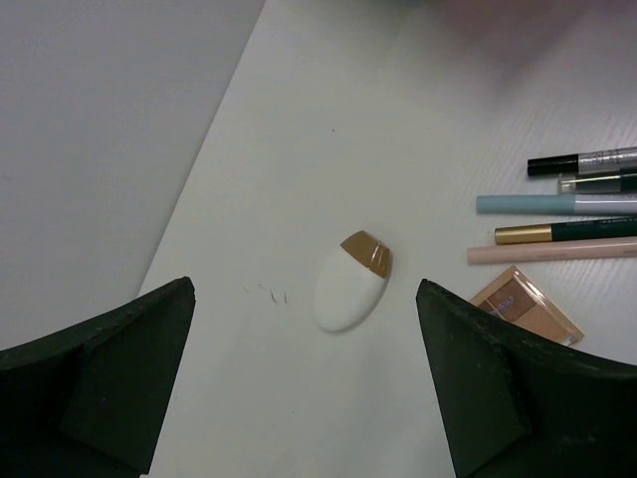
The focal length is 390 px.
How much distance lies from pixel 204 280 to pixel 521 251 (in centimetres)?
35.7

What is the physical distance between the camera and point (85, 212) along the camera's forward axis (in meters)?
0.450

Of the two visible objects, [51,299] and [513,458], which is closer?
[513,458]

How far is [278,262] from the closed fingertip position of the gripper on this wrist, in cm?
28.4

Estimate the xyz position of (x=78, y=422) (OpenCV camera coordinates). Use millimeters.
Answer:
(-51, 38, 81)

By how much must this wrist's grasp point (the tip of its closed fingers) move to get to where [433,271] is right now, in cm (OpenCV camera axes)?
(10.3, 0.9, 19.0)

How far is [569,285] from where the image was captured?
284 mm

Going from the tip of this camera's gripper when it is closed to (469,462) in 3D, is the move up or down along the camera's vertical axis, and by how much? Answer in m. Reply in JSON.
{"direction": "down", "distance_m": 0.039}

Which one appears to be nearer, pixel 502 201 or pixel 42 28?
pixel 502 201

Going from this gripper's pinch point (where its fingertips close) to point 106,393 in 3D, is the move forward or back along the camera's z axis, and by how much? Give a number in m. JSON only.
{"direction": "back", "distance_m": 0.058}

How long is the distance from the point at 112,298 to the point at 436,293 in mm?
516

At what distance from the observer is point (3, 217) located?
1.280 feet

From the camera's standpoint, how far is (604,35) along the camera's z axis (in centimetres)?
29.7

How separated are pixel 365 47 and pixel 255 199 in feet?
0.682

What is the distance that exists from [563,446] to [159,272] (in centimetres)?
54.0

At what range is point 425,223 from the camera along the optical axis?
0.349 m

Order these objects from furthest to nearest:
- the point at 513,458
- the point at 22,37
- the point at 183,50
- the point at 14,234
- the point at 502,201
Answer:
1. the point at 183,50
2. the point at 14,234
3. the point at 22,37
4. the point at 502,201
5. the point at 513,458

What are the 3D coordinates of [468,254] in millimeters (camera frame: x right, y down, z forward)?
(120, 12, 320)

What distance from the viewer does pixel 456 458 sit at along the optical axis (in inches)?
4.28

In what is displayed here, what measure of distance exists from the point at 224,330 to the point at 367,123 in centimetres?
28.2

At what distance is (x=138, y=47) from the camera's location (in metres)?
0.420

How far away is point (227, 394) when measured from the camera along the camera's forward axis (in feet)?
1.438

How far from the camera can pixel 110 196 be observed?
1.526ft

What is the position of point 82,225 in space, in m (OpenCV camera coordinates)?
(-0.281, -0.016, 0.453)

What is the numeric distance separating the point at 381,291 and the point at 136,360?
0.909ft

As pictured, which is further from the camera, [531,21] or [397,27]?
[397,27]

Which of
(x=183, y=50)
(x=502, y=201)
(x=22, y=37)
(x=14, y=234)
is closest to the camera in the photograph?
(x=502, y=201)
